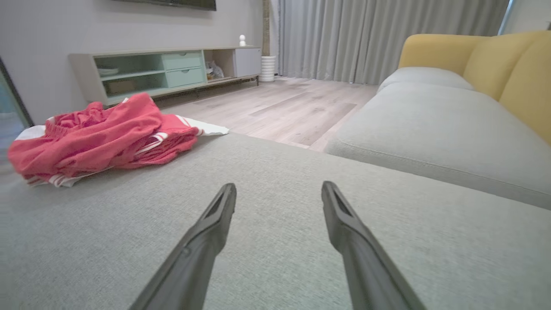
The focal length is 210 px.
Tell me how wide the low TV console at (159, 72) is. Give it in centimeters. 37.1
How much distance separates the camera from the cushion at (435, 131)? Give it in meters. 0.529
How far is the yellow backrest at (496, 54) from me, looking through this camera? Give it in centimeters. 123.9
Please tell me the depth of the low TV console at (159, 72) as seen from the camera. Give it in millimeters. 1850
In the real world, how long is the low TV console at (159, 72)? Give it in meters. 1.941
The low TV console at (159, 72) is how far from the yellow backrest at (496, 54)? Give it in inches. 97.4
